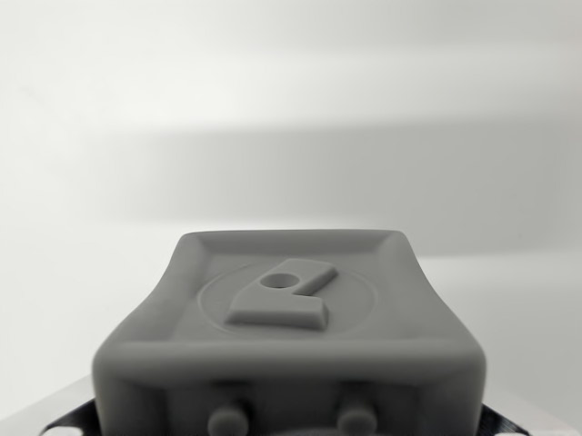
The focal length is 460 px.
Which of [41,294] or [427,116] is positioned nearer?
[427,116]

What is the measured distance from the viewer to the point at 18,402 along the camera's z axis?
245 mm

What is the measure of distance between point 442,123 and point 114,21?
144 millimetres

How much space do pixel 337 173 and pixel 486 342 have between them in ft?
0.377

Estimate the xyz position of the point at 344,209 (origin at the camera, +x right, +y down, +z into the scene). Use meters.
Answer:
(0.021, -0.005, 0.212)

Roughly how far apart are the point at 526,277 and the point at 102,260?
7.96 inches

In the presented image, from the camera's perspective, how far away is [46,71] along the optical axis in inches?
7.75

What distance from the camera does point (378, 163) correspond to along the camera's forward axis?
206mm

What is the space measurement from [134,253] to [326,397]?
171 millimetres

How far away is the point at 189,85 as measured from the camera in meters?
0.198

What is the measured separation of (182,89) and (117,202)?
60mm

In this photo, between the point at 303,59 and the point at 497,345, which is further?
the point at 497,345

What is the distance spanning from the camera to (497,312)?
22.6 centimetres

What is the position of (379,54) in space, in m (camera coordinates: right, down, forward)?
(0.034, -0.069, 0.193)

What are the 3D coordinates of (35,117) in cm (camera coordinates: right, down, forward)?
(-11.4, -4.4, 20.2)

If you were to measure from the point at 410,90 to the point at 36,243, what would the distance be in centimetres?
18.5

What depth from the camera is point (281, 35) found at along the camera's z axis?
19.2 centimetres

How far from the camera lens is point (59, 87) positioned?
0.199 meters

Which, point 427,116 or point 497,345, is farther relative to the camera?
point 497,345

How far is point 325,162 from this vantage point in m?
0.206

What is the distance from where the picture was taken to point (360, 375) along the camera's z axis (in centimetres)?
6.9
